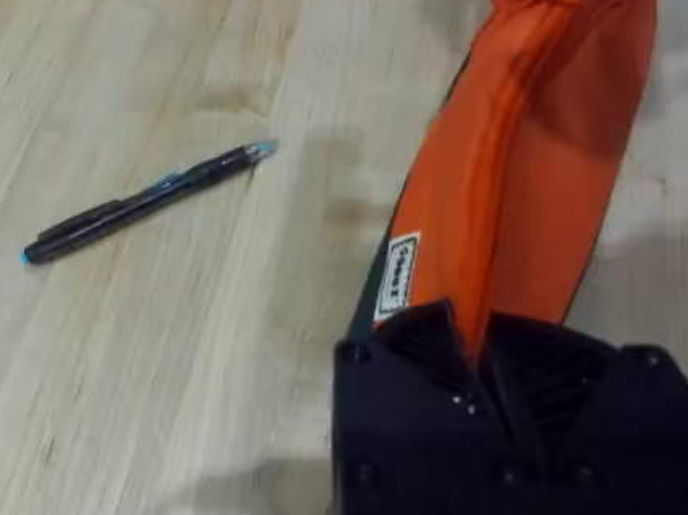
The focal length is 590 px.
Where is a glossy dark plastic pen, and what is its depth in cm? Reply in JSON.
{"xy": [107, 217], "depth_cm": 31.2}
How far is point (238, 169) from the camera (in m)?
0.32
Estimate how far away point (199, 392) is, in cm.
27.6
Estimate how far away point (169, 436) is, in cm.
26.9
